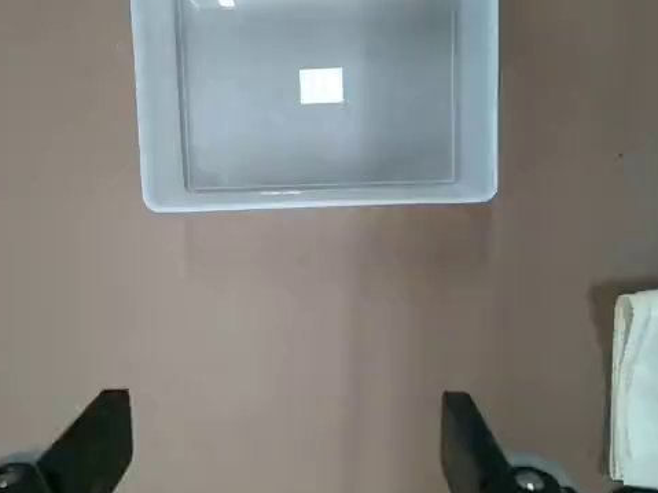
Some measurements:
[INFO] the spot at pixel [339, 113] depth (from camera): 57 centimeters.
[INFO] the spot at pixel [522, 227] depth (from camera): 59 centimeters.
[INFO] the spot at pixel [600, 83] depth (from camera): 56 centimeters.
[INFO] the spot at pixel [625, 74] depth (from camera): 56 centimeters.
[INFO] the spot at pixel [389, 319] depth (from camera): 60 centimeters.
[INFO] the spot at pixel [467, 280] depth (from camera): 59 centimeters.
